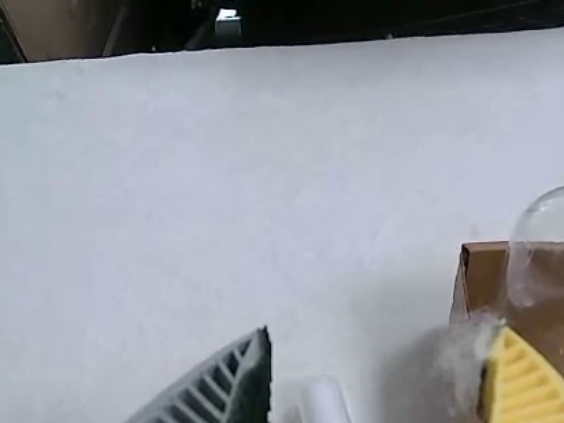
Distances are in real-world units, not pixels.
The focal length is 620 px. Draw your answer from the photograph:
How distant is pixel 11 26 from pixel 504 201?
2.181ft

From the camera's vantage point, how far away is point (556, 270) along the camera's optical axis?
172 mm

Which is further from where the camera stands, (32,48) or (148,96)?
(32,48)

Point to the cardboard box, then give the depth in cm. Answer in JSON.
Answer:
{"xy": [475, 281], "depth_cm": 22.1}

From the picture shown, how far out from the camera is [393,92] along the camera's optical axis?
343mm

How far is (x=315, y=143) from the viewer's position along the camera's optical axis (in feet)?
1.06

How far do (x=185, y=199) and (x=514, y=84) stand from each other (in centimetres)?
18.9

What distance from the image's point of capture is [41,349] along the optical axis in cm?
25.6

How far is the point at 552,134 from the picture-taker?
31.6 cm

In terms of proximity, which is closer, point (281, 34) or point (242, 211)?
point (242, 211)

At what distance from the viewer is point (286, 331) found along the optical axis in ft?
0.83

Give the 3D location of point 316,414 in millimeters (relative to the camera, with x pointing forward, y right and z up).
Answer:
(214, 12, -71)

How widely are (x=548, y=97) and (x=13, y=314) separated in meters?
0.28

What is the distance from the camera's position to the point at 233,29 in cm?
60.2

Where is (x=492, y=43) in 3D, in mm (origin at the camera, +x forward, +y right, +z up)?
(365, 122, 98)

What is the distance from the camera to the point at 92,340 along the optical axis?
0.843 feet

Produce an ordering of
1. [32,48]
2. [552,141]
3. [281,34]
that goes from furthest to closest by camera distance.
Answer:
[32,48]
[281,34]
[552,141]

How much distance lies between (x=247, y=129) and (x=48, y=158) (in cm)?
10.2
